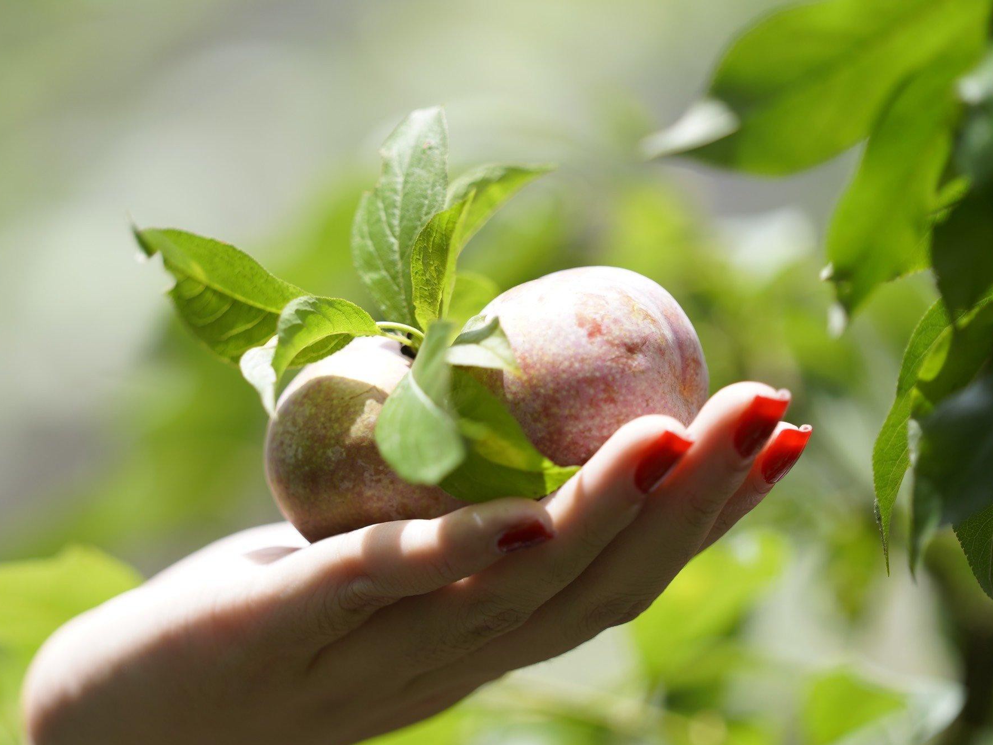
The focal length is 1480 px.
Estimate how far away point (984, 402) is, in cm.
26.1
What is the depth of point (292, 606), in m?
0.32
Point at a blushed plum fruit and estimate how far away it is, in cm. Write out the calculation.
Position in the image: (594, 359)
Edge pixels: (486, 373), (700, 350)
Span in pixels = √((700 - 486)² + (373 - 350)²) = 215 px
True span ≈ 4.5 cm
Depth = focal length × true span / span in pixels = 1480 × 4.5 / 215 = 31.0 cm
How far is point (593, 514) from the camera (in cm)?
28.3
